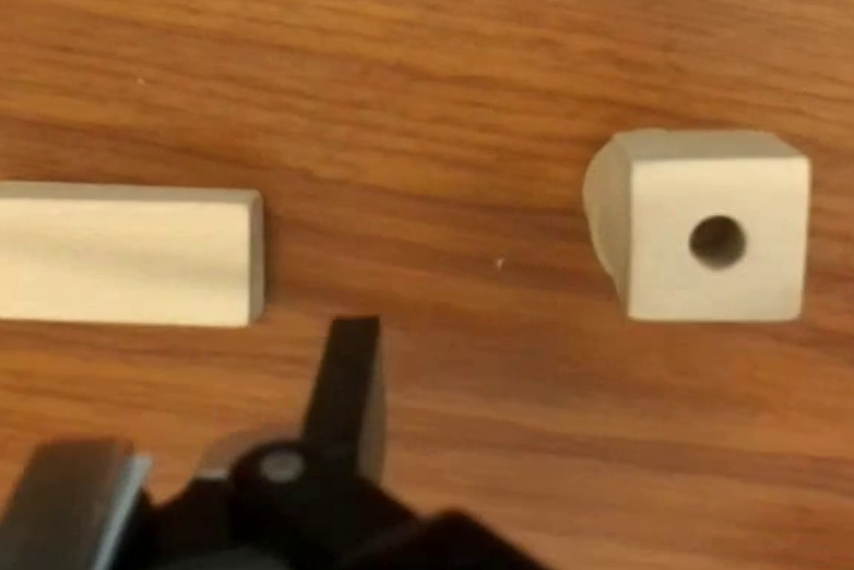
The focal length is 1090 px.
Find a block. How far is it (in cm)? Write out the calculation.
Pixel: (100, 254)
Edges: (115, 322), (120, 185)
Span in pixels = √((120 - 115)² + (322 - 185)²) = 137 px
True span ≈ 3.0 cm
Depth = focal length · true span / span in pixels = 1090 · 3.0 / 137 = 23.9 cm
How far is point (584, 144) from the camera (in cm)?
24.6
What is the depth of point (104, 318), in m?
0.240
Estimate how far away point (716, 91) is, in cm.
24.3
